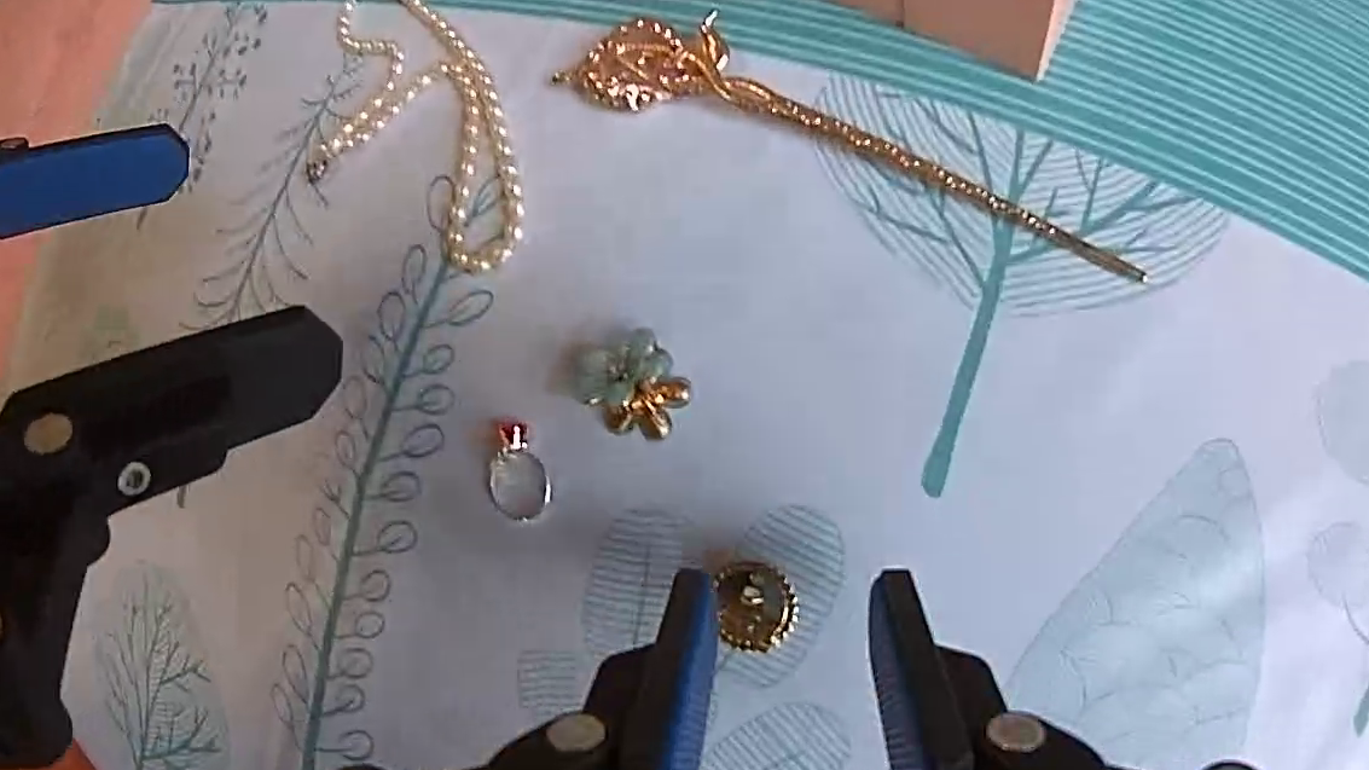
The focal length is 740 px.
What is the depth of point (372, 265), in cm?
17.9
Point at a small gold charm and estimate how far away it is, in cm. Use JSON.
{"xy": [758, 606], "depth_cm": 14.5}
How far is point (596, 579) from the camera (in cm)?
15.5
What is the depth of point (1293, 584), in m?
0.13
